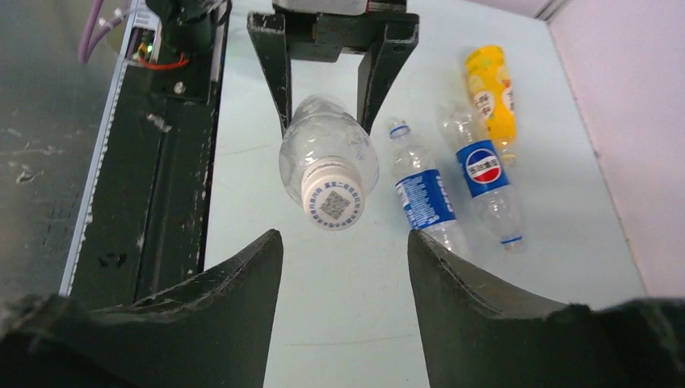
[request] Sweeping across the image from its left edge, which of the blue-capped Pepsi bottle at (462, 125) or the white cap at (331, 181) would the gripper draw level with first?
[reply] The white cap
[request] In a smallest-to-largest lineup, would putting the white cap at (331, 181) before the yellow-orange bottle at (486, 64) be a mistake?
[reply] No
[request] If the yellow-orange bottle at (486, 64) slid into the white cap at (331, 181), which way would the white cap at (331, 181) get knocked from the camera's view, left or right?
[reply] Left
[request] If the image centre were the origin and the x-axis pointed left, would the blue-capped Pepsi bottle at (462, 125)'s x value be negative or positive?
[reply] Negative
